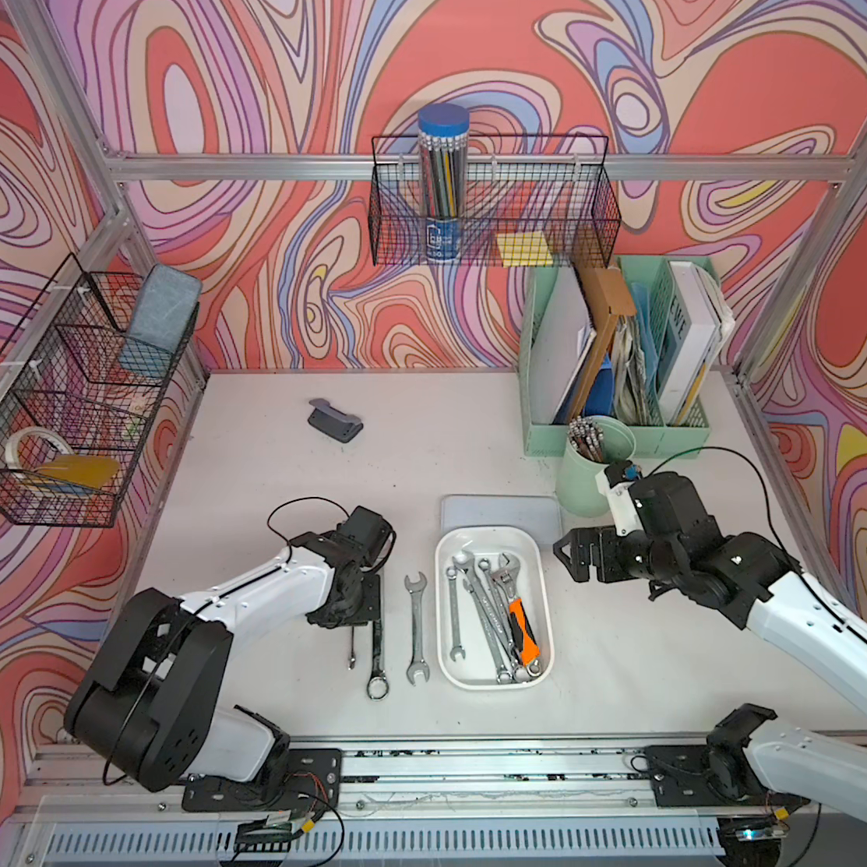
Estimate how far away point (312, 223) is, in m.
1.008
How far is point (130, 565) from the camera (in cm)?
99.9
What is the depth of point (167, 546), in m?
1.001
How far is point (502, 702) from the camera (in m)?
0.818
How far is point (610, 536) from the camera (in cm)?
70.2
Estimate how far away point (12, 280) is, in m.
0.730
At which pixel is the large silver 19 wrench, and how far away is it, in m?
(465, 562), 0.935 m
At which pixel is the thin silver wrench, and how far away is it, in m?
(451, 571), 0.930 m
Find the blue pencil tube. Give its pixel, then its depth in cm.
(443, 179), 77.0 cm
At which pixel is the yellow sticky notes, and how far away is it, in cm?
(530, 247), 92.7 cm
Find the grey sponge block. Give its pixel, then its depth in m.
(168, 299), 0.823 m
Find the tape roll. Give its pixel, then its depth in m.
(11, 450), 0.669 m
